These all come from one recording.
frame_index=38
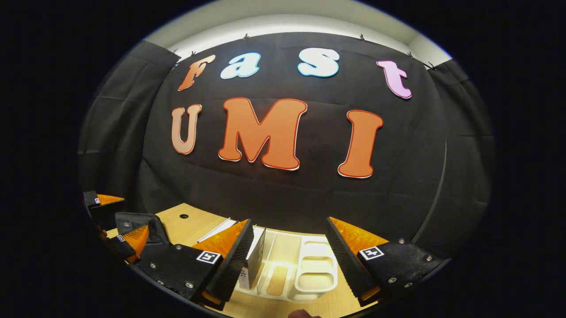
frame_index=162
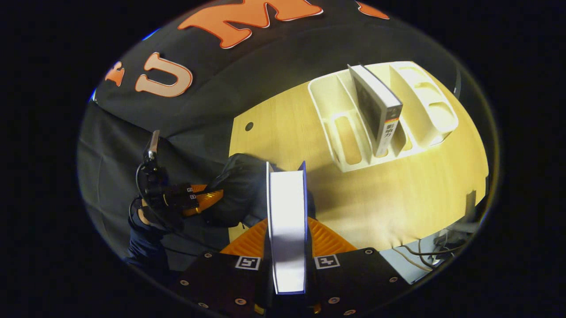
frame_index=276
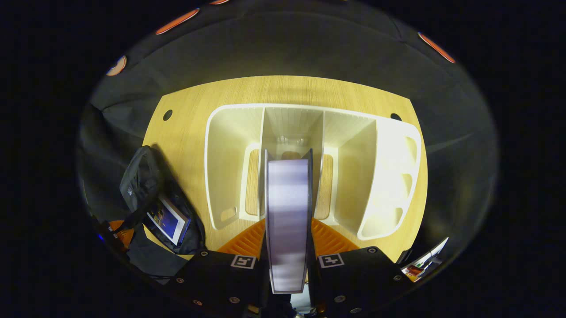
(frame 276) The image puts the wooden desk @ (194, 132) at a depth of 14.7 inches.
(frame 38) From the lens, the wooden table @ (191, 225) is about 21.0 inches away.
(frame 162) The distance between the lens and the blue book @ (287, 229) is 4.6 inches.
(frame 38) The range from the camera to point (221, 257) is 2.6 inches.
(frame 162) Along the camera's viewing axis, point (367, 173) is 13.9 inches out.
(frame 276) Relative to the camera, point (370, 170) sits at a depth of 7.1 inches.
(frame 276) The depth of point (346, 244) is 3.3 inches.
